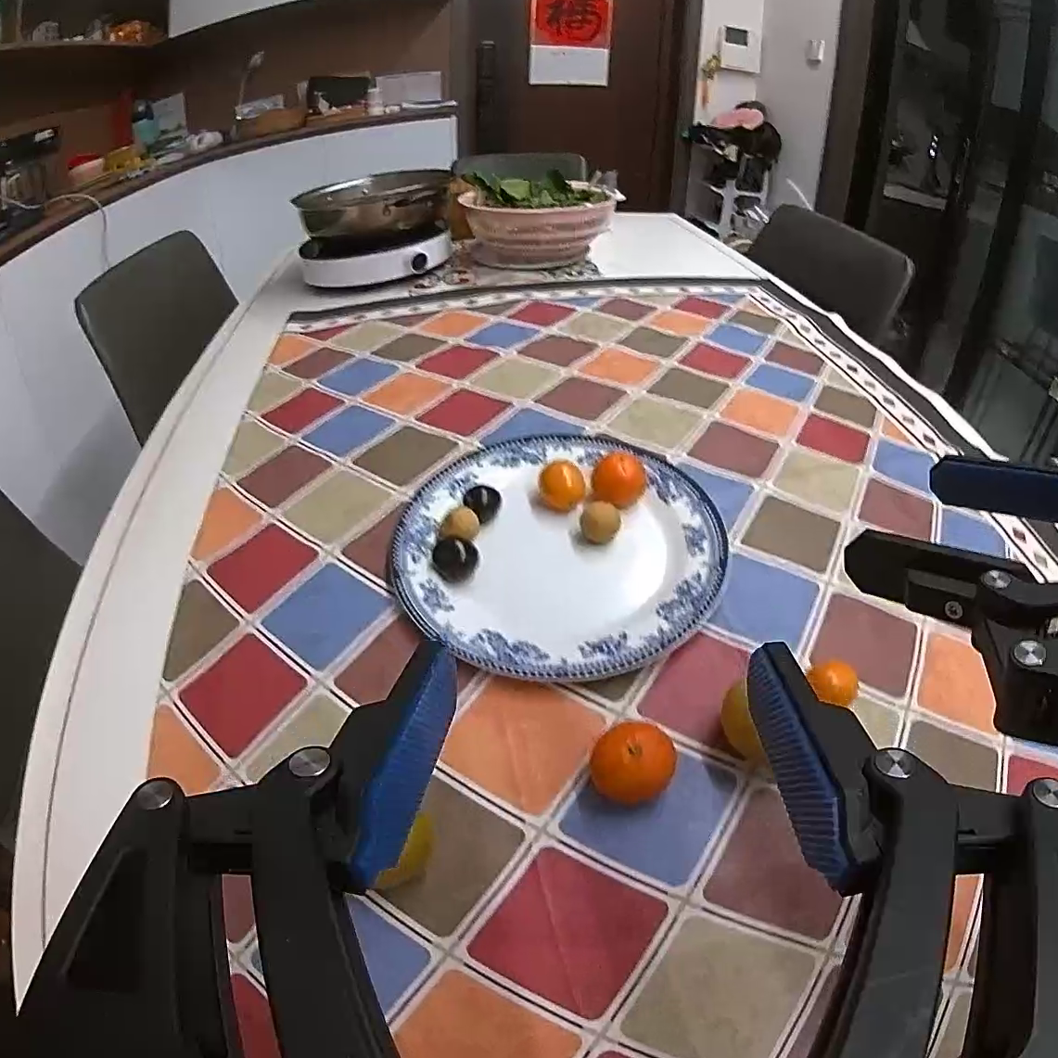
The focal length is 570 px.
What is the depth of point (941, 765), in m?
0.256
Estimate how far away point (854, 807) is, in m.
0.068
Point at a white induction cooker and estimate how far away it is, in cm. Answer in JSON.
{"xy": [373, 262], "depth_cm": 70.3}
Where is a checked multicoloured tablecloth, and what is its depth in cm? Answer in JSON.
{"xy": [572, 907], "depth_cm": 20.7}
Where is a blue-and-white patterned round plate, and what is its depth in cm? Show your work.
Position in the image: (707, 550)
Endpoints: (389, 554), (726, 561)
Size in the image = √((726 - 389)² + (561 - 554)²) = 337 px
True size ≈ 21.4 cm
Distance from the camera = focal length · true size / size in the image = 570 · 21.4 / 337 = 36.2 cm
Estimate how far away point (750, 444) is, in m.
0.479
